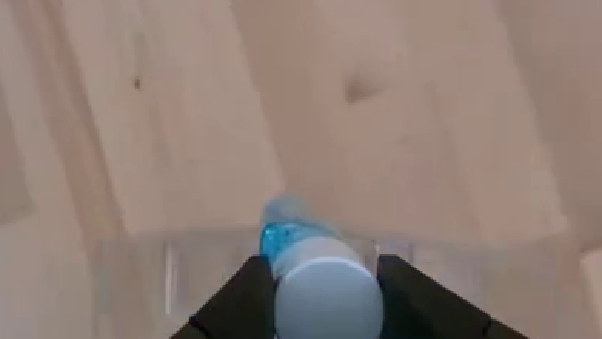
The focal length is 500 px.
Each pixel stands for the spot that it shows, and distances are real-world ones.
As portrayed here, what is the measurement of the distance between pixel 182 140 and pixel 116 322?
4.24 inches

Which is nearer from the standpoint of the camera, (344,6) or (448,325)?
(448,325)

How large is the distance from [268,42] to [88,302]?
6.98 inches

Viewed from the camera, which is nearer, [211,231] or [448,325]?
[448,325]

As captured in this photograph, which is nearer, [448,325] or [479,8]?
[448,325]

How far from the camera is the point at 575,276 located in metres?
0.270

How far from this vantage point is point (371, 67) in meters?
0.282

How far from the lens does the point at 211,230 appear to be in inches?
10.79

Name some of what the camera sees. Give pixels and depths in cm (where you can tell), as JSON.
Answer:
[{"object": "white cap", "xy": [327, 305], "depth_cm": 9.5}, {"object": "clear plastic cup", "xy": [177, 282]}]

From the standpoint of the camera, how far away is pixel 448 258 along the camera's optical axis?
27.1 centimetres

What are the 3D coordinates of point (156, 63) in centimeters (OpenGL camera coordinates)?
(-8.2, 6.0, -28.3)

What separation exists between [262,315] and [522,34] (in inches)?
10.26

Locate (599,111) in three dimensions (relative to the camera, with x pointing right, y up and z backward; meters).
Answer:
(0.162, 0.031, -0.278)

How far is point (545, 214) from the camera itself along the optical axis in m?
0.273

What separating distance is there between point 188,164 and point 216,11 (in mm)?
88

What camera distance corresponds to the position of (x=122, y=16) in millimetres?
286

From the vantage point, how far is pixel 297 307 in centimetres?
9.4

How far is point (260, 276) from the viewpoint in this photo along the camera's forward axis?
0.090 metres
